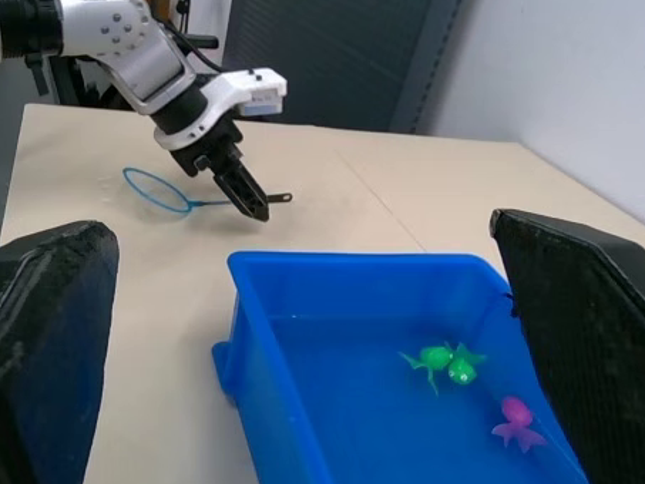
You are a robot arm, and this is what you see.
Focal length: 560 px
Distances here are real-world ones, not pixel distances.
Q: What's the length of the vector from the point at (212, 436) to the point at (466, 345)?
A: It's about 18.6 centimetres.
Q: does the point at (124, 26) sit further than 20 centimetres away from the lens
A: yes
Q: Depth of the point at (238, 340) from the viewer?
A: Around 31.5 centimetres.
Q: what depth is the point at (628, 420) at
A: I'd estimate 6.9 centimetres.
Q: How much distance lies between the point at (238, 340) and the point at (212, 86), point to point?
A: That's roughly 23.4 centimetres.
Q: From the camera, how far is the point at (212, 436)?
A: The point at (212, 436) sits about 30.5 centimetres away.
